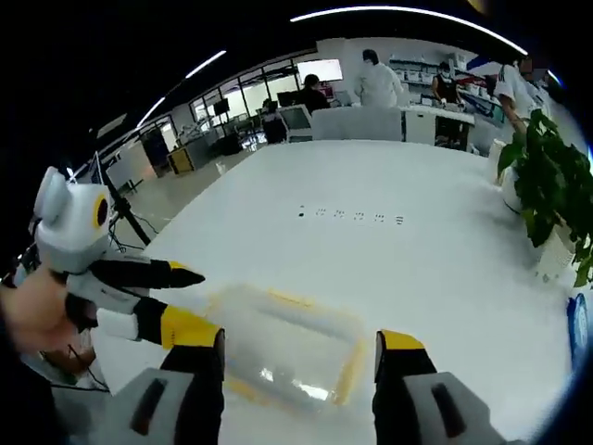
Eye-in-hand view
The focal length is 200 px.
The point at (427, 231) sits 0.31 meters from the camera.
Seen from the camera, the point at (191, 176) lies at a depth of 3.97 meters.
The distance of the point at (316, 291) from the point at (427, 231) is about 0.24 meters.
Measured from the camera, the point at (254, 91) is 4.41 meters away.
